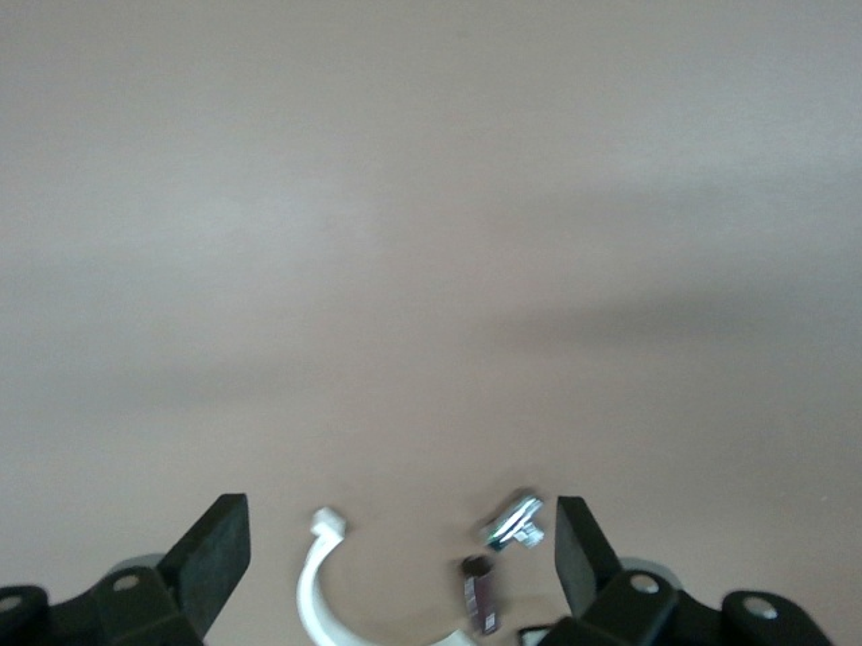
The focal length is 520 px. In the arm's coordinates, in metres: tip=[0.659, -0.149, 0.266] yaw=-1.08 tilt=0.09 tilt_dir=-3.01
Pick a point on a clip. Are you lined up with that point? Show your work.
Clip: pixel (315, 592)
Going straight down, the gripper lands at: (433, 346)
Gap right in the picture ≈ -0.113 m
Gap up in the picture ≈ -0.233 m
Picture right, in the arm's axes = (cos(yaw), sin(yaw)) = (cos(-1.08), sin(-1.08)) = (0.471, -0.882)
Picture up, in the arm's axes = (-sin(yaw), cos(yaw)) = (0.882, 0.471)
Move = gap right × picture right + gap up × picture up = -0.113 × (0.471, -0.882) + (-0.233) × (0.882, 0.471) = (-0.259, -0.010) m
New position = tip + move = (0.659, -0.149) + (-0.259, -0.010) = (0.400, -0.159) m
Length of the move = √((-0.259)² + (-0.010)²) = 0.259 m
Lined up (within 0.02 m)? 0.259 ≥ 0.02, so no
